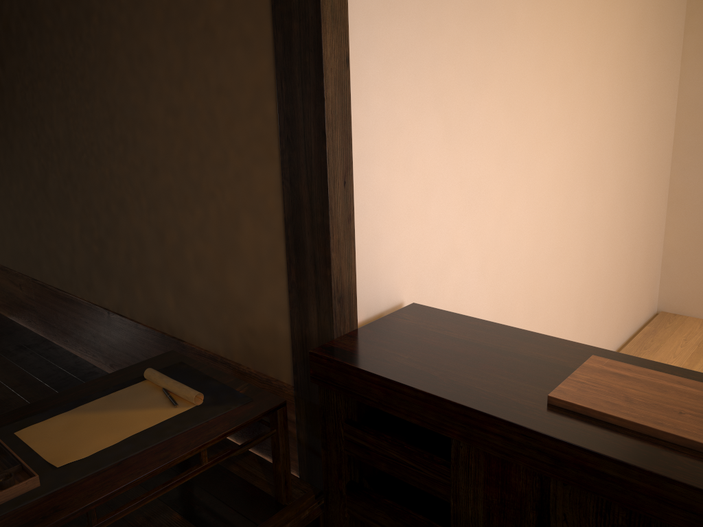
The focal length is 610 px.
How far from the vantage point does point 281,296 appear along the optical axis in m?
1.88

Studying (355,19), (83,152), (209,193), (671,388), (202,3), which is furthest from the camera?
(83,152)

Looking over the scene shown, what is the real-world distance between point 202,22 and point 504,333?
1.30 m

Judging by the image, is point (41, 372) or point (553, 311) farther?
point (553, 311)

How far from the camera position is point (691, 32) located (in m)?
4.05

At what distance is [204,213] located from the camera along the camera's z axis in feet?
6.75

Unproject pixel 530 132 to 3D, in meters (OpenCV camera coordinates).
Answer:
(0.75, -0.48, 2.57)

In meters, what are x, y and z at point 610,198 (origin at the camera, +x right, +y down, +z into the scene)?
(1.47, -0.27, 3.44)

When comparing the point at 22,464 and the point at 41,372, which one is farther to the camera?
the point at 41,372

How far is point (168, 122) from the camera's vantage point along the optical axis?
2090mm

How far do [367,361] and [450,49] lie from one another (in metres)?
1.10

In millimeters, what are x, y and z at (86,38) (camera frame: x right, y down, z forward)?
(-1016, -796, 2337)

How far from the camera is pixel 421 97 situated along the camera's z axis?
6.39ft

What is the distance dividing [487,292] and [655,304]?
104 inches

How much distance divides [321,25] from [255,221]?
2.10 feet

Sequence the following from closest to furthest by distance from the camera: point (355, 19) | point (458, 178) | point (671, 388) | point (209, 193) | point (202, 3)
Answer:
point (671, 388) < point (355, 19) < point (202, 3) < point (209, 193) < point (458, 178)

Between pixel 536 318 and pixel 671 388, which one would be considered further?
pixel 536 318

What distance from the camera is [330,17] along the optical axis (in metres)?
1.55

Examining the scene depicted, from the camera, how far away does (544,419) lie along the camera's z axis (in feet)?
4.20

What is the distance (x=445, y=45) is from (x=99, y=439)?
5.19 feet

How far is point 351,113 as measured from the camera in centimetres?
166

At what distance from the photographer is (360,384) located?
1.55 metres

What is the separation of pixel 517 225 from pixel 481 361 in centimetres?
117
